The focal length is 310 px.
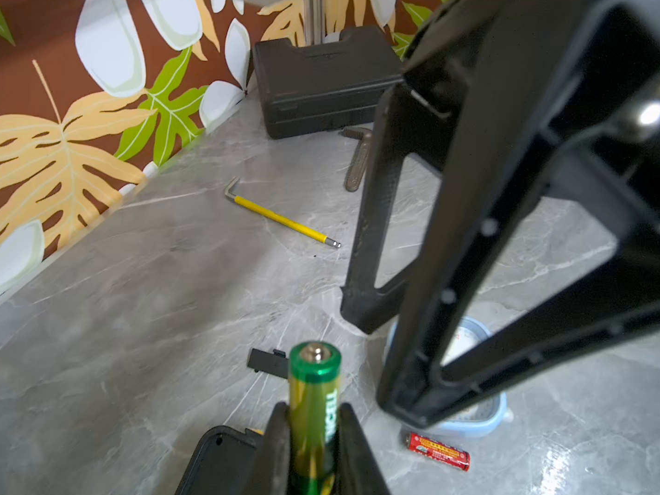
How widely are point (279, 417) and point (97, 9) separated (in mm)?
475

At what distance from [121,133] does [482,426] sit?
1.721 ft

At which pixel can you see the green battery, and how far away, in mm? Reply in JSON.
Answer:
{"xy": [314, 385], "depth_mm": 73}

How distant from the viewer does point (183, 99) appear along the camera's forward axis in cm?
48.5

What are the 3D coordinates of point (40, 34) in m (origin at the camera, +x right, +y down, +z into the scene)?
(-0.305, -0.210, 0.309)

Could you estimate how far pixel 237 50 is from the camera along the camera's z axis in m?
0.542

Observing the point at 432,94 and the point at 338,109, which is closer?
the point at 432,94

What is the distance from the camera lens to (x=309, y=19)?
0.662 metres

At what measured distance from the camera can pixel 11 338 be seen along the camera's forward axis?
1.036ft

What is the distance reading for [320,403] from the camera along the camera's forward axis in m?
0.074

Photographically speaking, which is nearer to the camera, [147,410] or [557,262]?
[147,410]

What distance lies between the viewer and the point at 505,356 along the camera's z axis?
69mm

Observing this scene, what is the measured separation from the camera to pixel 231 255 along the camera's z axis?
1.235ft

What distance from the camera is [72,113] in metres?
0.362

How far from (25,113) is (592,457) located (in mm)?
633

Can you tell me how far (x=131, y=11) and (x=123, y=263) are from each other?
29.5 centimetres

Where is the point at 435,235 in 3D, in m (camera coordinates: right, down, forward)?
(0.020, -0.002, 0.063)

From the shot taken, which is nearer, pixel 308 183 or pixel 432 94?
pixel 432 94
